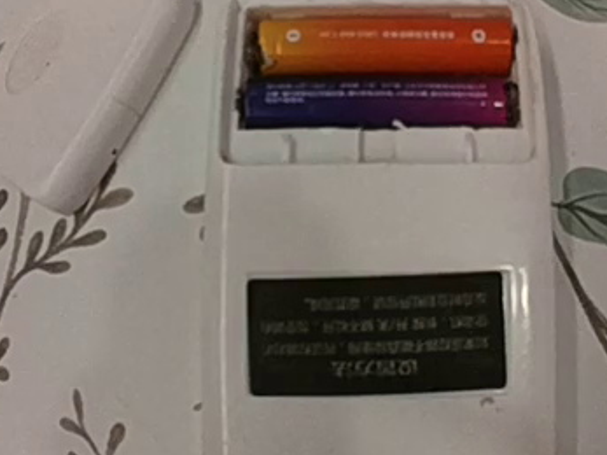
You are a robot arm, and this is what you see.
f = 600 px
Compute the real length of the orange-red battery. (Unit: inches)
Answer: Approximately 1.7 inches.
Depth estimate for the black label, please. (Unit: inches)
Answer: Roughly 3.3 inches from the viewpoint.
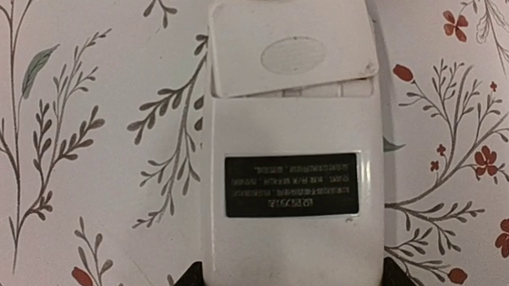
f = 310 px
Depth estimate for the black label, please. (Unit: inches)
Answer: Roughly 3.3 inches from the viewpoint.
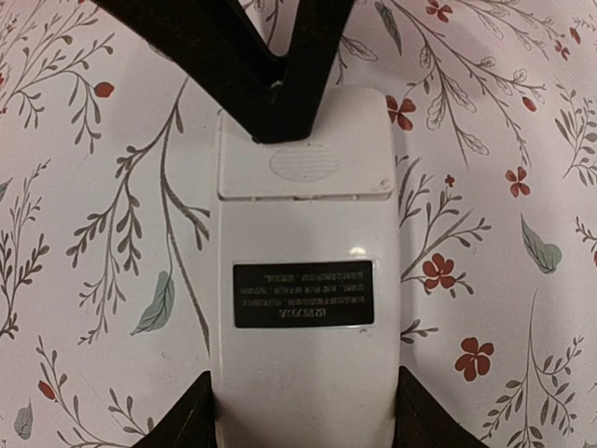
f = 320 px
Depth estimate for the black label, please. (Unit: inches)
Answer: Roughly 3.2 inches from the viewpoint.
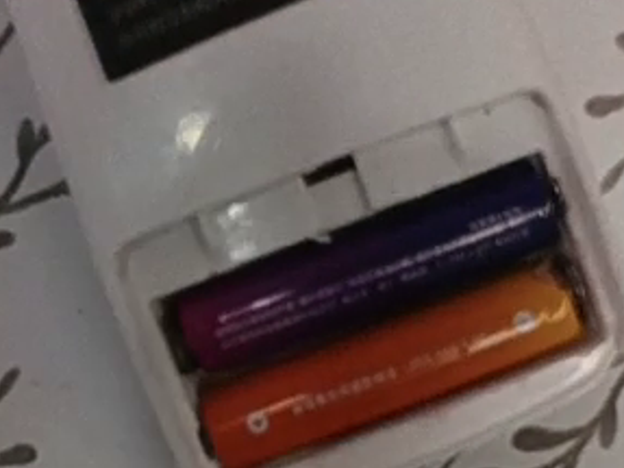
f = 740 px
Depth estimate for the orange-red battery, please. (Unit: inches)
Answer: Roughly 3.1 inches from the viewpoint.
